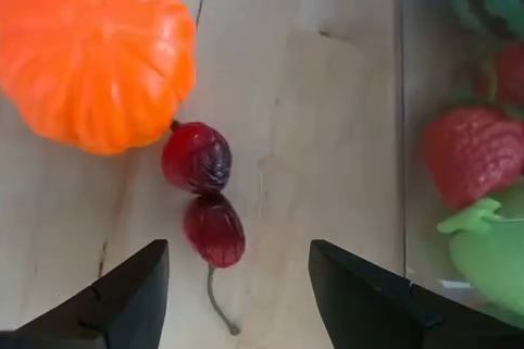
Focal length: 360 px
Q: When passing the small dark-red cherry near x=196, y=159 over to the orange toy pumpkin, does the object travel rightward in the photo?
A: no
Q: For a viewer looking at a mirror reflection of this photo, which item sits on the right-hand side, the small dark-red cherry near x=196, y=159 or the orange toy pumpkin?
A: the orange toy pumpkin
